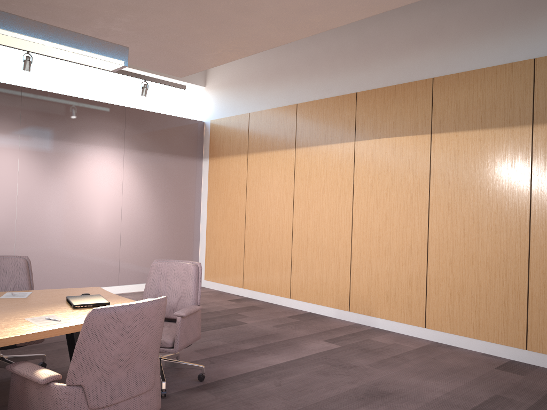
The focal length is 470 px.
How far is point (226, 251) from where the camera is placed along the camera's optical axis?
817 centimetres

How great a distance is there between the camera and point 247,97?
7934mm

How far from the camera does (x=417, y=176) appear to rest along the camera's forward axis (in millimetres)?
5614

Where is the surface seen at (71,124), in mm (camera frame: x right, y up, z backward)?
(-3027, 1215, -7112)

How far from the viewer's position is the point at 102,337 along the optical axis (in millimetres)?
2155

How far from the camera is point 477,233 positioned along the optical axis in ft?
16.7

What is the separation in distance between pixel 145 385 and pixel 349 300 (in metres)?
4.24

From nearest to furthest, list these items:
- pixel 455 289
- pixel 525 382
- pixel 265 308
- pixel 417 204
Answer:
pixel 525 382 → pixel 455 289 → pixel 417 204 → pixel 265 308

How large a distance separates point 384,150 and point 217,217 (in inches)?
139

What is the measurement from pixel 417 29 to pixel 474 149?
1.66 m

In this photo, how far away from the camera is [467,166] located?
5187mm

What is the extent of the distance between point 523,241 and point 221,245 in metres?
4.92

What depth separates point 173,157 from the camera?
8346mm

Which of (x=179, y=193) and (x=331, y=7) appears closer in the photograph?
(x=331, y=7)

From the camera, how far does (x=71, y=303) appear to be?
3052 mm

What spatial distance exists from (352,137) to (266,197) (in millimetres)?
1826

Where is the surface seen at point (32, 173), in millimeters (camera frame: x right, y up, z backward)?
(-3426, 452, -6744)

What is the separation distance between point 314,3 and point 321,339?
3.48 metres

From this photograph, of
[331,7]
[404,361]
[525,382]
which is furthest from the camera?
[404,361]

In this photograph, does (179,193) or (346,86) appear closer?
(346,86)

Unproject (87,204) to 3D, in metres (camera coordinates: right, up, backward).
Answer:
(-2.87, 0.01, -7.29)

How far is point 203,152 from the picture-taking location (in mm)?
8774

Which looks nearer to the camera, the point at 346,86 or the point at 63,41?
the point at 63,41
